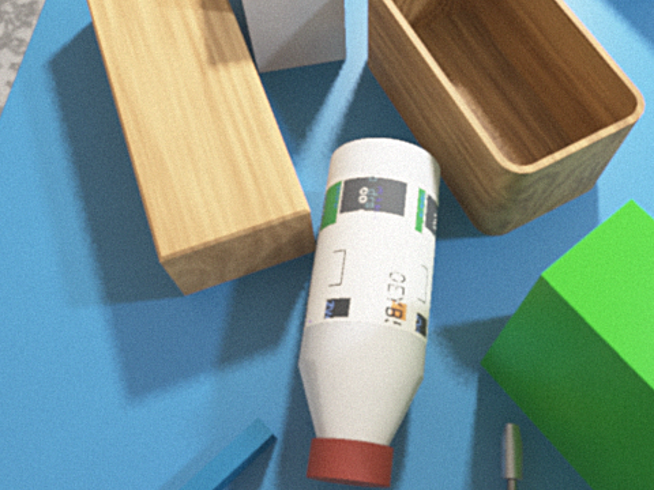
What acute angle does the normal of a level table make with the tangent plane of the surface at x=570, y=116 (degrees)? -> 0°.
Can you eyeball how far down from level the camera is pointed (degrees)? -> 66°.
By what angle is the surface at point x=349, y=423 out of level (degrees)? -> 24°.
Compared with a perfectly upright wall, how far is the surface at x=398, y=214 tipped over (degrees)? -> 71°.
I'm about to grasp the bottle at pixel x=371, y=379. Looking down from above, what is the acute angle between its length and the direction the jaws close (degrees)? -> 85°.
